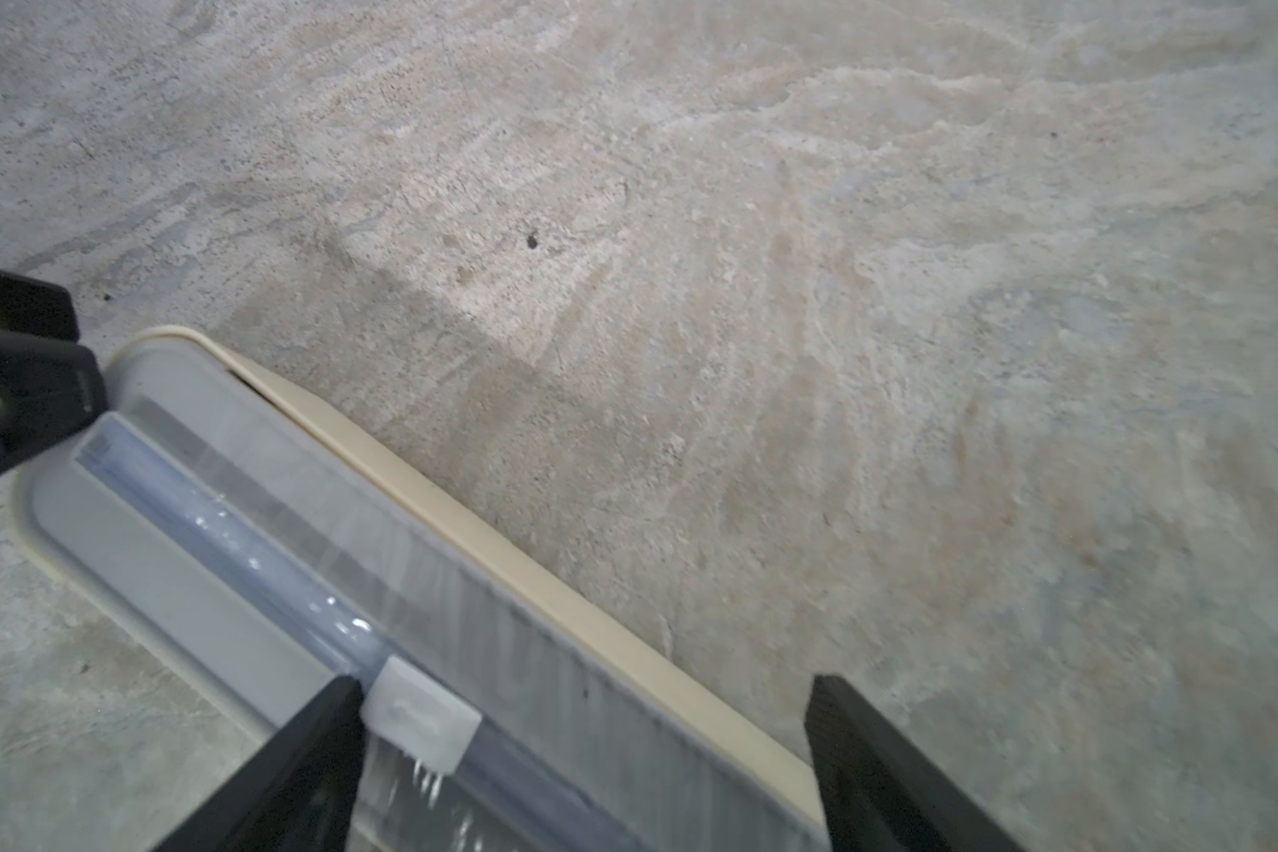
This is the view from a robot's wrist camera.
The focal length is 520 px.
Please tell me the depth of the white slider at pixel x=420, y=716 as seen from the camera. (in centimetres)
10.0 cm
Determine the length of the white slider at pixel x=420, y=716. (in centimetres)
2.1 cm
